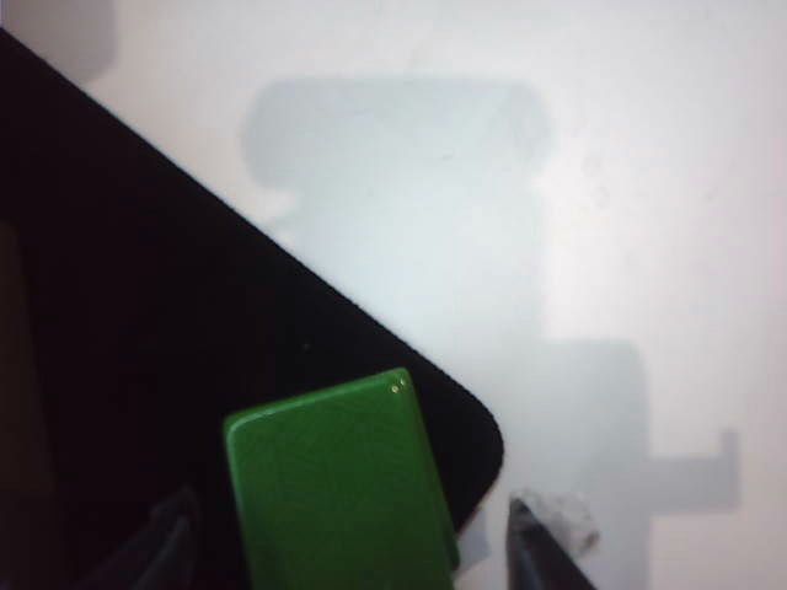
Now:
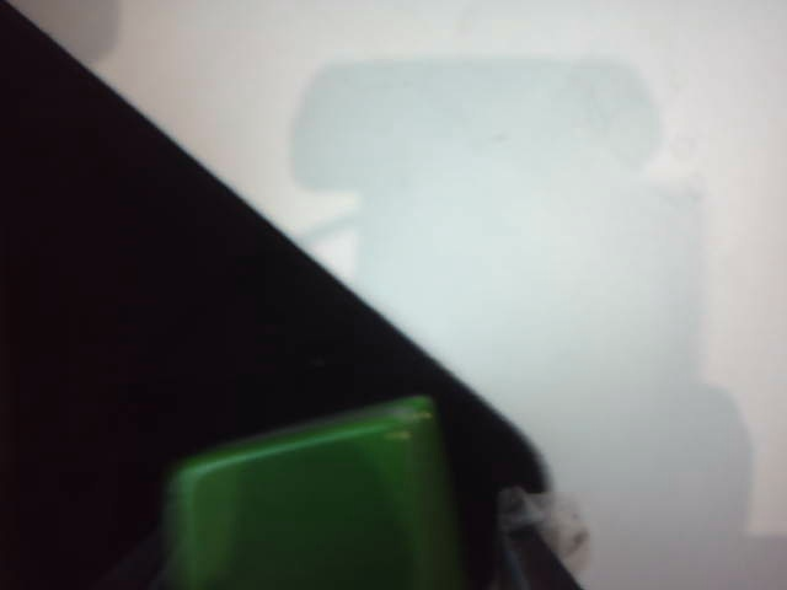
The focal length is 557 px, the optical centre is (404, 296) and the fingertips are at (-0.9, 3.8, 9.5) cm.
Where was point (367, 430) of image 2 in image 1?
[370, 385]
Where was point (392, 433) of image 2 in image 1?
[391, 386]
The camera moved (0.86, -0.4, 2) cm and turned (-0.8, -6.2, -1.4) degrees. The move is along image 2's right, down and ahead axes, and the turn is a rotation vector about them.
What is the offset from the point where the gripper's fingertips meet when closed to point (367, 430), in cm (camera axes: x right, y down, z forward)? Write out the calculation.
In image 1: (370, 385)
Lens distortion: small
Corrected for the turn = (370, 385) rotated by (0.8, 6.2, 1.4) degrees = (428, 377)
Disparity in x = 428 - 367 = 61 px
Pixels from centre = 428 - 404 = 24 px
Depth = (focal length · move right - pixels from centre · move ahead) / disparity = (557 · 0.86 - 24 · 2) / 61 = (479.02 - 48) / 61 = 431.02 / 61 = 7.1 cm
Right of the camera = (x - centre x) · depth / focal length = (367 - 404) · 7.1 / 557 = -0.5 cm
Down from the camera = (y - centre y) · depth / focal length = (430 - 296) · 7.1 / 557 = 1.7 cm
From the fingertips = (right, down, depth) - fingertips = (-0.5, 1.7, 7.1) - (-0.9, 3.8, 9.5) = (0.4, -2.1, -2.4) cm
Would closing now pinch that exact spot? no
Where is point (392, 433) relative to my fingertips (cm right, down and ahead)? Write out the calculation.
In image 1: (391, 386)
Lens distortion: small
Corrected for the turn = (391, 386) rotated by (0.8, 6.2, 1.4) degrees = (449, 379)
Disparity in x = 449 - 392 = 57 px
Pixels from centre = 449 - 404 = 45 px
Depth = (focal length · move right - pixels from centre · move ahead) / disparity = (557 · 0.86 - 45 · 2) / 57 = (479.02 - 90) / 57 = 389.02 / 57 = 6.8 cm
Right of the camera = (x - centre x) · depth / focal length = (392 - 404) · 6.8 / 557 = -0.1 cm
Down from the camera = (y - centre y) · depth / focal length = (433 - 296) · 6.8 / 557 = 1.7 cm
From the fingertips = (right, down, depth) - fingertips = (-0.1, 1.7, 6.8) - (-0.9, 3.8, 9.5) = (0.8, -2.1, -2.7) cm
Would closing now pinch that exact spot? no
